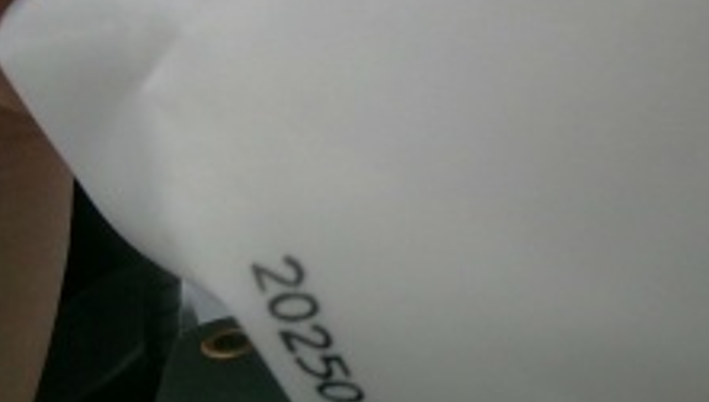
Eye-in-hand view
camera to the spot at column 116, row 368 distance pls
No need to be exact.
316 millimetres.

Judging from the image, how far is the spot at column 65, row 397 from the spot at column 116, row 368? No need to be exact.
22 millimetres.

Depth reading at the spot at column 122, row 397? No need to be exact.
316 millimetres.

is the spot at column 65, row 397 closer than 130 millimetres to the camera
No.

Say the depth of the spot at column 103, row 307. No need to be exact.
348 millimetres.

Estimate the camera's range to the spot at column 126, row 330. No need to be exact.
331 millimetres.

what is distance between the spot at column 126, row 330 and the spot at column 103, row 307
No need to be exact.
24 millimetres.

